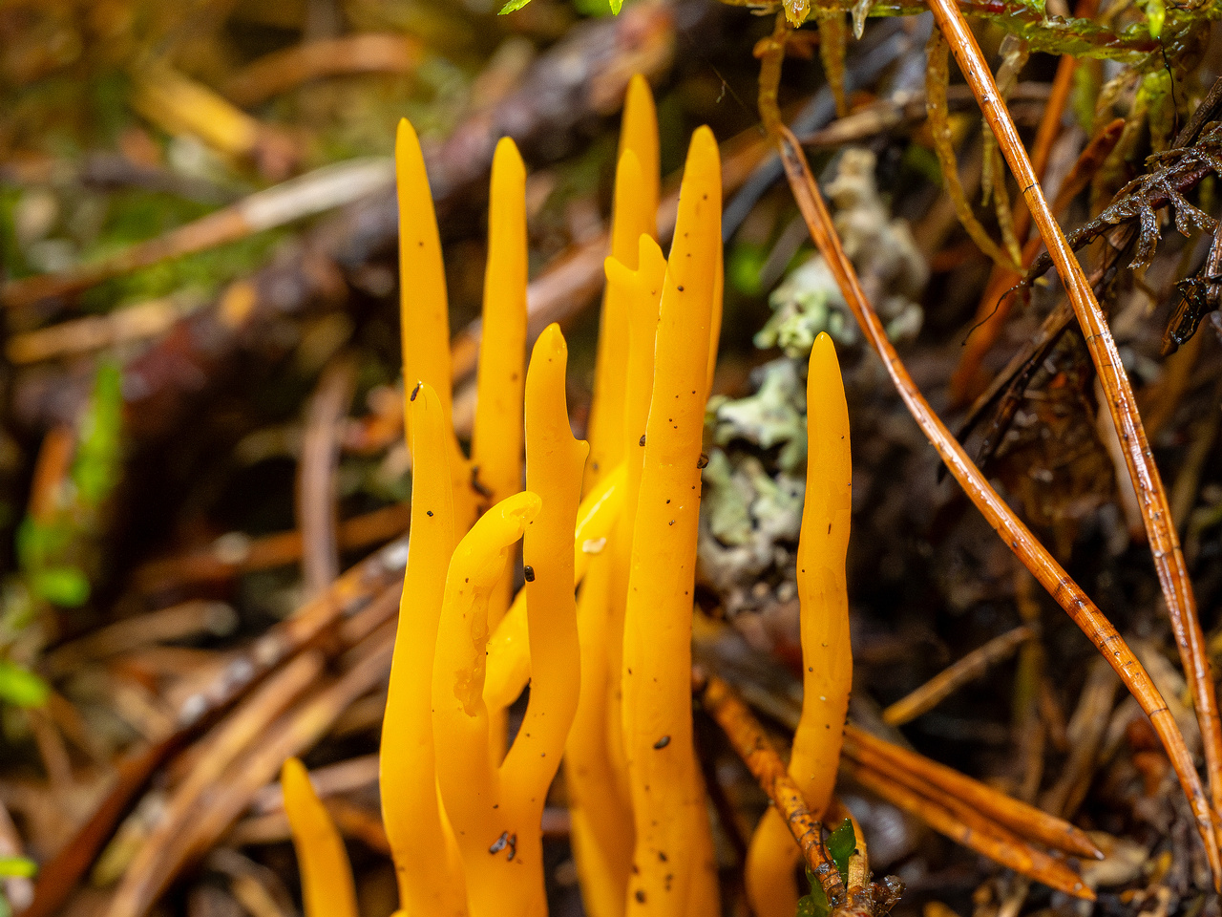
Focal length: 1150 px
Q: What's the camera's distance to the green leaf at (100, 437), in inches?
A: 3.1 in
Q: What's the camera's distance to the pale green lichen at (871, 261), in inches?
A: 2.4 in
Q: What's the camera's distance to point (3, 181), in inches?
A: 3.8 in
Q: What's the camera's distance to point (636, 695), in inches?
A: 1.9 in
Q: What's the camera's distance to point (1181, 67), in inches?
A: 1.9 in
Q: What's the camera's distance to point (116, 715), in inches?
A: 3.1 in
